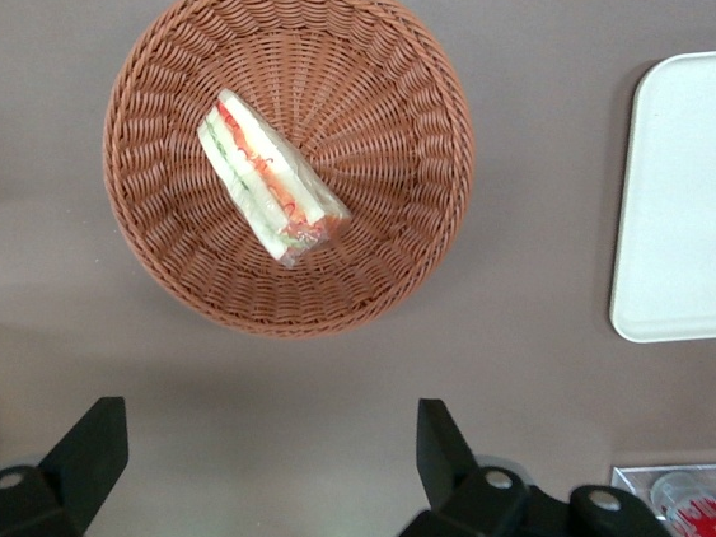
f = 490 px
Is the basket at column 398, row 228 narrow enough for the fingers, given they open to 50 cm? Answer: yep
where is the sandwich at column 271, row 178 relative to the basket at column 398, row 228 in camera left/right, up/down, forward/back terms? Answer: left 10.5 cm, up 3.1 cm, back 9.3 cm
